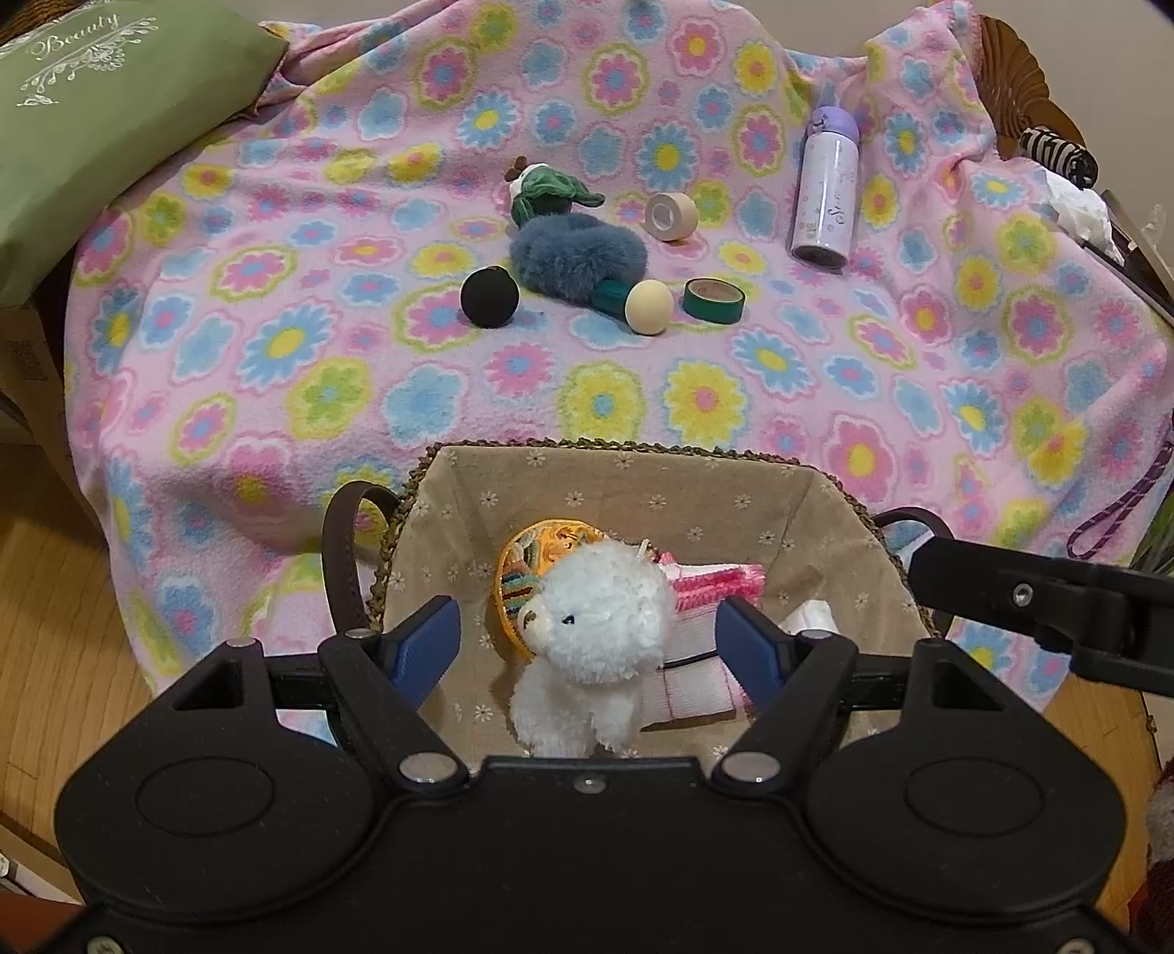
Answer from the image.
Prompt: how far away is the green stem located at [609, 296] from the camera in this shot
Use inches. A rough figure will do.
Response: 15 in

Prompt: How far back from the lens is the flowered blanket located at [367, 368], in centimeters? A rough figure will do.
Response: 30 cm

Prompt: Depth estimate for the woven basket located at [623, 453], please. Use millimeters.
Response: 291 mm

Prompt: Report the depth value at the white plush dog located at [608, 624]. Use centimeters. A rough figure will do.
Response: 19 cm

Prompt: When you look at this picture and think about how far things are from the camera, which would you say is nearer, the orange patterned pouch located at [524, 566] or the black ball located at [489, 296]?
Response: The orange patterned pouch

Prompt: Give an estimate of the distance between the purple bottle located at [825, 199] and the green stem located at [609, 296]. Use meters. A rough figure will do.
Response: 0.30 m

